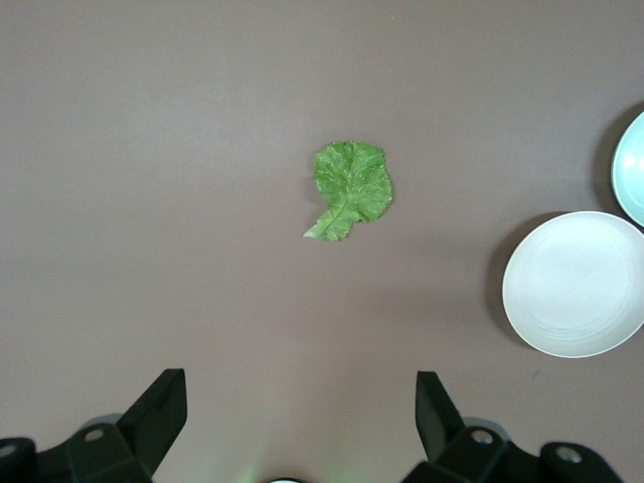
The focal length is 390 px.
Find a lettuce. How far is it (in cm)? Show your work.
Pixel: (349, 173)
Edge pixels: (345, 235), (358, 142)
Apparent span = √((358 - 345)² + (235 - 142)²) = 94 px
Real span ≈ 14.2 cm
Depth = focal length · real span / apparent span = 390 · 14.2 / 94 = 58.9 cm
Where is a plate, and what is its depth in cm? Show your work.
Pixel: (574, 279)
Edge pixels: (573, 212), (573, 356)
Apparent span = 356 - 212 = 144 px
Real span ≈ 22.4 cm
Depth = focal length · real span / apparent span = 390 · 22.4 / 144 = 60.7 cm
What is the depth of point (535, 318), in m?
0.60
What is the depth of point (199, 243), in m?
0.62
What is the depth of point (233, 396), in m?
0.67
